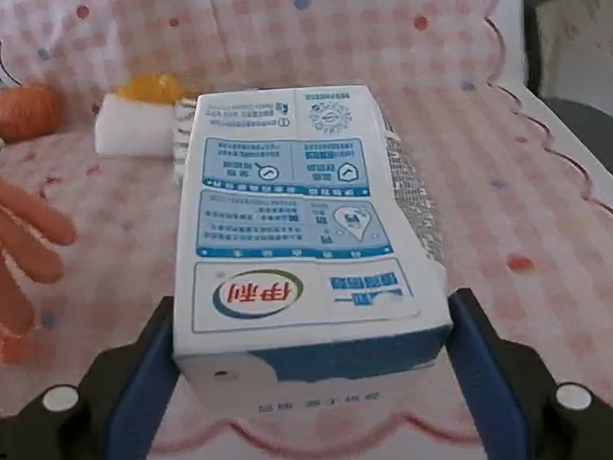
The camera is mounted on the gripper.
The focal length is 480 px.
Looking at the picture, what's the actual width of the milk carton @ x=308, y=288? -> 6 centimeters
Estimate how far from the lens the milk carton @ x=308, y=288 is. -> 11 centimeters
